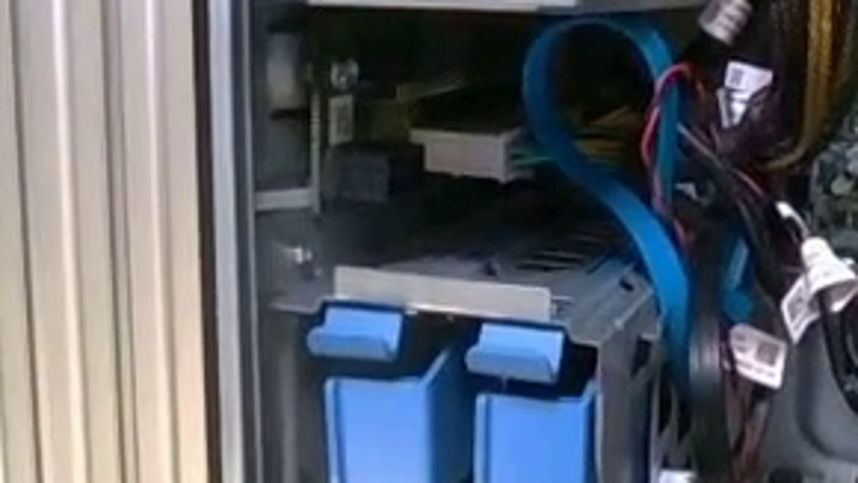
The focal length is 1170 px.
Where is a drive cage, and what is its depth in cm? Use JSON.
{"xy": [480, 285], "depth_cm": 21.8}
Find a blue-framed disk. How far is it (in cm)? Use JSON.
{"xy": [400, 419], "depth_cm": 22.6}
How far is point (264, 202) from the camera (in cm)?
22.7
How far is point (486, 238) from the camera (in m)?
0.25
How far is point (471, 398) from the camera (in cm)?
24.0
